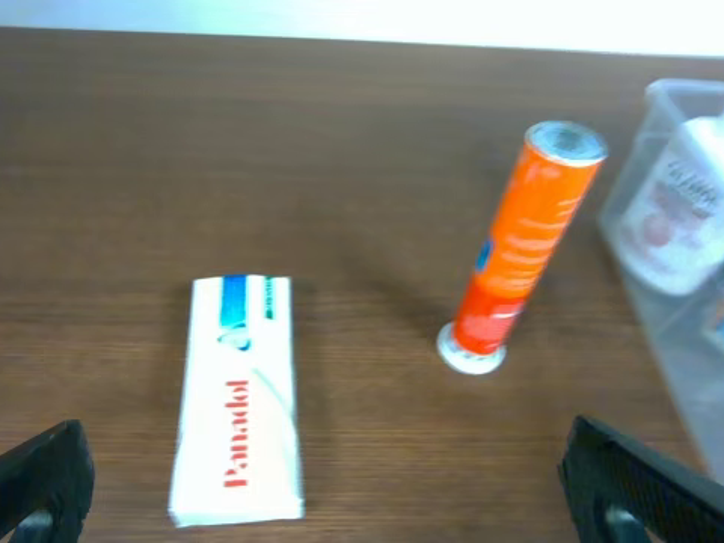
Query: distance camera the spot at (74, 477)
Tell me briefly.
Result: 3.4 inches.
Query: From where this photo was taken, how far away is the spot at (287, 353)? Tell me briefly.
Result: The depth is 9.4 inches.
Query: Guess how far the spot at (717, 201) is from the lens. Tell me briefly.
Result: Its depth is about 10.5 inches.
Query: How distant is the spot at (558, 227) from the spot at (239, 411)? Tell me briefly.
Result: 6.1 inches
Query: Estimate how far from the lens the spot at (374, 222) is. Tell me briefly.
Result: Its depth is about 13.9 inches.
Query: Given 5 inches, is the spot at (187, 463) nearer the camera than that? Reply YES or NO.
Result: NO.
